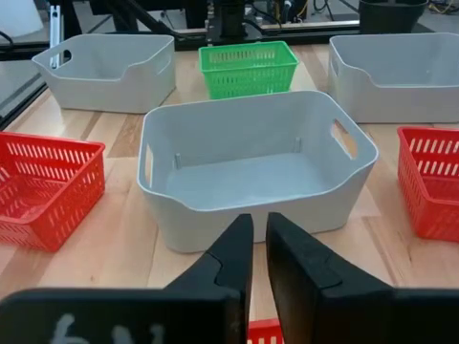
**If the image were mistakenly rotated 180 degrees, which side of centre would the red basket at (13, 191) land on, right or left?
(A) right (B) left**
(A) right

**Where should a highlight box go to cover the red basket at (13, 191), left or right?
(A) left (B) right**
(A) left

